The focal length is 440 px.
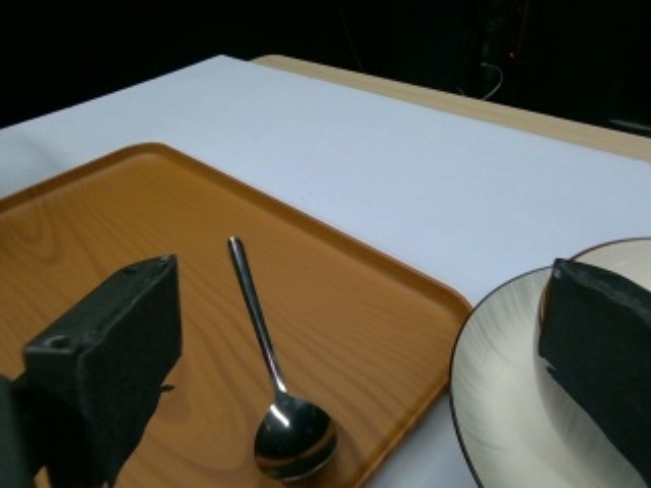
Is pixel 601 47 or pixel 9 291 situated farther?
pixel 601 47

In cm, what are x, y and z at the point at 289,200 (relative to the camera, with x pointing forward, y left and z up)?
(36.3, 2.9, 3.6)

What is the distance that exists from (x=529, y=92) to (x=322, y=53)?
75.8 cm

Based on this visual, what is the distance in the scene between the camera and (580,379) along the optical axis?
0.274 feet

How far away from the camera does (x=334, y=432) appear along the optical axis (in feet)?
0.625

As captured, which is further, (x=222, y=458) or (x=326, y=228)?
(x=326, y=228)

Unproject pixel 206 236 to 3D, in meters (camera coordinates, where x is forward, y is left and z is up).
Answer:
(0.327, 0.088, 0.005)

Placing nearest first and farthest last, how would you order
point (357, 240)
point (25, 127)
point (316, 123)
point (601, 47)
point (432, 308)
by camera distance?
point (432, 308)
point (357, 240)
point (316, 123)
point (25, 127)
point (601, 47)

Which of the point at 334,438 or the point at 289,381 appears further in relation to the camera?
the point at 289,381

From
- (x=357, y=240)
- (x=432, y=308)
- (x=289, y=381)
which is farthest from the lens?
(x=357, y=240)

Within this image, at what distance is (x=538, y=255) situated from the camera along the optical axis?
28.7 cm

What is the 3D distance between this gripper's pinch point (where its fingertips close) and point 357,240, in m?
0.181

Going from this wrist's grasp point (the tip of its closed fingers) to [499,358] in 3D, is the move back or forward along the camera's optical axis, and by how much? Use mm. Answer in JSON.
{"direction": "forward", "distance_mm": 91}

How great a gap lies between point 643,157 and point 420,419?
1.190ft

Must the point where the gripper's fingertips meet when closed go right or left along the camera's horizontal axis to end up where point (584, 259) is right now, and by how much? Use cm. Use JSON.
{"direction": "right", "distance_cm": 10.1}

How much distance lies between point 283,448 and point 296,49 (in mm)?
1307

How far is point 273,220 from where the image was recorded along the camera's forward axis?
33.4 cm

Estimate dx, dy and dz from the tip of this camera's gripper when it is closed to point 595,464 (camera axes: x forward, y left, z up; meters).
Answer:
(0.047, -0.090, -0.073)

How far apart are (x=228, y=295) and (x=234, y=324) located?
0.083 ft

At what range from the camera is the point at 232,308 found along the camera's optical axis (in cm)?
26.8

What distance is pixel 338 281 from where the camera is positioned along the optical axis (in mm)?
278

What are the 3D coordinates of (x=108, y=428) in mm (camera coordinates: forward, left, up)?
(63, 32, -27)

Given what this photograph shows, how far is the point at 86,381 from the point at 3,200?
40.8 centimetres

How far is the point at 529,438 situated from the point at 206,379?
6.04 inches

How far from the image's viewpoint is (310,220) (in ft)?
1.040

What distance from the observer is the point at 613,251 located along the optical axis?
0.185 m

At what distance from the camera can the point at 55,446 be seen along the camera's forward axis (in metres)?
0.060
